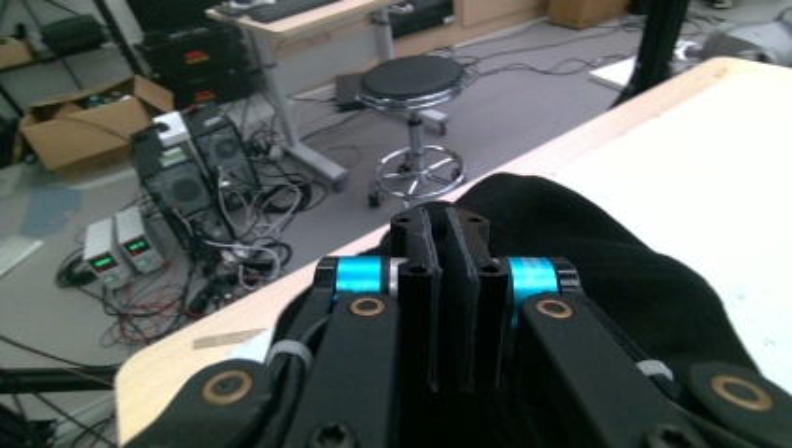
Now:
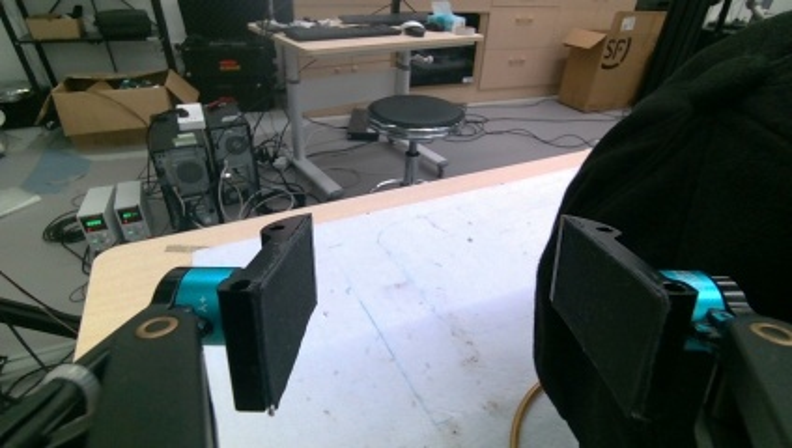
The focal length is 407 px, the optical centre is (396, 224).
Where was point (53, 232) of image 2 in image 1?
[65, 276]
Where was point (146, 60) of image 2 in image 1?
[108, 69]
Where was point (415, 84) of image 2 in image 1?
[396, 37]
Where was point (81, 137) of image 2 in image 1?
[64, 167]
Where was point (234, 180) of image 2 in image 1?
[233, 185]
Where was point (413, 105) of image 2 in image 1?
[406, 71]
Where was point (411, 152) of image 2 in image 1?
[413, 121]
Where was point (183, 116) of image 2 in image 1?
[164, 130]
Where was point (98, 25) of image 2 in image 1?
[46, 41]
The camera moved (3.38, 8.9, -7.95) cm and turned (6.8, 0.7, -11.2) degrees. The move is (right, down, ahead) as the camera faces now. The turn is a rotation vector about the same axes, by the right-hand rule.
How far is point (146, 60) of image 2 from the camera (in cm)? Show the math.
In image 1: (108, 69)
Lens distortion: small
Without the rotation = (108, 69) rotated by (-6.8, -0.7, 11.2) degrees = (143, 70)
Shift in y = 70 - 60 = 10 px
Pixels from centre = 70 - 224 = -154 px
Depth = (focal length · move down - pixels from centre · move ahead) / shift = (407 · 8.9 - (-154) · (-7.95)) / 10 = (3622.3 - 1224.3) / 10 = 2398 / 10 = 239.8 cm
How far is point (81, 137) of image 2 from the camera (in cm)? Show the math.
In image 1: (64, 167)
Lens distortion: small
Without the rotation = (64, 167) rotated by (-6.8, -0.7, 11.2) degrees = (75, 152)
Shift in y = 152 - 137 = 15 px
Pixels from centre = 152 - 224 = -72 px
Depth = (focal length · move down - pixels from centre · move ahead) / shift = (407 · 8.9 - (-72) · (-7.95)) / 15 = (3622.3 - 572.4) / 15 = 3049.9 / 15 = 203.3 cm
